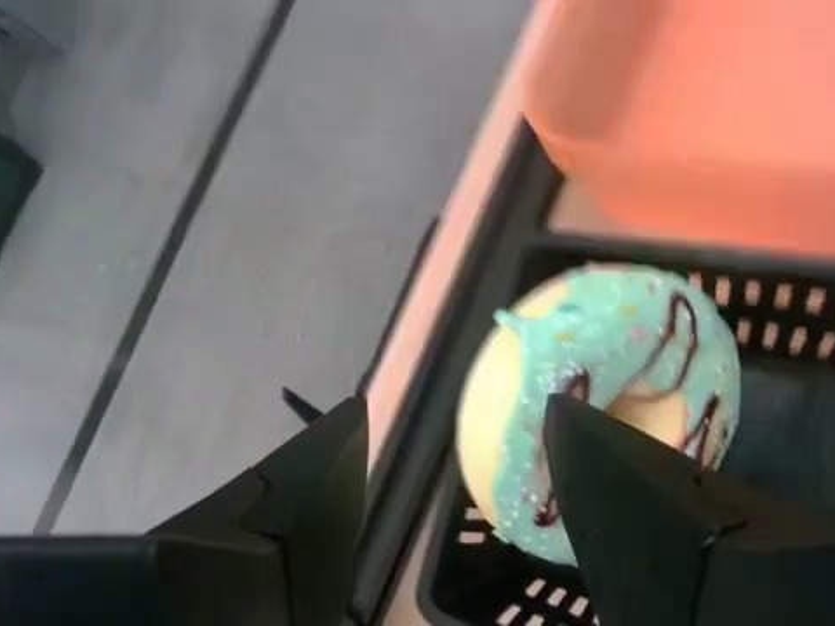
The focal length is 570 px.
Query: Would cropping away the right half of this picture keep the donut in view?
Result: no
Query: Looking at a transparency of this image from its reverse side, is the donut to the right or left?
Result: left
